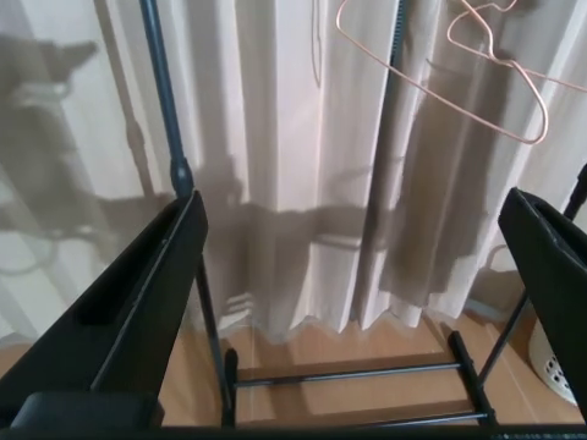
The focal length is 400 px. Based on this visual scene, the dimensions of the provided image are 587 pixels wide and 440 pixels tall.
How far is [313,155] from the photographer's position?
37.67 inches

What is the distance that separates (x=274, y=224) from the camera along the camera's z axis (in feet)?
3.421

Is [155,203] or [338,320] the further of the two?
[338,320]

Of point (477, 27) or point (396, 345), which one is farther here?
point (396, 345)

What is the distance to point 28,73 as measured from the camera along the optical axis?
2.588ft

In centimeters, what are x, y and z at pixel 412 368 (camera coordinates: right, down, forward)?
(38.6, 48.1, 126.3)

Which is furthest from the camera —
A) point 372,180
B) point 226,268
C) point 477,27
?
point 226,268

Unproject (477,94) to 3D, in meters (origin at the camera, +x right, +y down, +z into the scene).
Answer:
(0.417, -0.285, 0.874)

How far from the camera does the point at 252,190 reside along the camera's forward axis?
102.8 cm

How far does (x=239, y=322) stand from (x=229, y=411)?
316 millimetres

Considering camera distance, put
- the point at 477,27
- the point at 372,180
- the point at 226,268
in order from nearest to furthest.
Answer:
the point at 477,27 < the point at 372,180 < the point at 226,268

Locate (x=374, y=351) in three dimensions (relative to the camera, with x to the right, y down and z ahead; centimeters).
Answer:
(27.5, 44.3, 132.9)

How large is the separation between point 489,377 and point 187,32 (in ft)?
4.215

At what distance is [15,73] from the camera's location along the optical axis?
78.8 cm

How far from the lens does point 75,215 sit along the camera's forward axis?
1038 mm

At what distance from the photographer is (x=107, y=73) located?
0.813m

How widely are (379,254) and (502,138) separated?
1.444 feet

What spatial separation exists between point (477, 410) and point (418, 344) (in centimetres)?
26.9

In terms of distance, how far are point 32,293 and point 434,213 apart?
1177 millimetres

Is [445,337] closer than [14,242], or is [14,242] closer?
[14,242]

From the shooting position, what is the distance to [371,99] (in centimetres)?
83.6

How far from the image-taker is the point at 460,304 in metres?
1.338

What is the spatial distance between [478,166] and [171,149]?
78.6 centimetres
